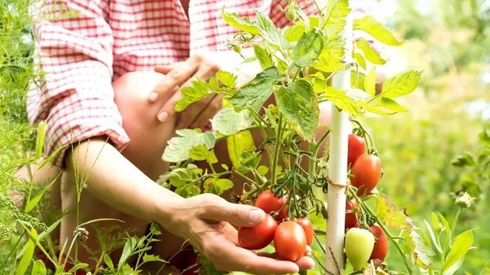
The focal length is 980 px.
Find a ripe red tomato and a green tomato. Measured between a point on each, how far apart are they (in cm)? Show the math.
Ripe red tomato: pixel (366, 173), depth ≈ 129.9 cm
Green tomato: pixel (359, 247), depth ≈ 123.6 cm
Offset across the image ≈ 9.6 cm
Depth offset = 129.9 − 123.6 = 6.3 cm
Straight-line distance = √(offset across the image² + depth offset²) = √(9.6² + 6.3²) = 11.5 cm
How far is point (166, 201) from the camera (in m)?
1.326
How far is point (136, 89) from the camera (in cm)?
160.2
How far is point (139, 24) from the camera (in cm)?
170.5
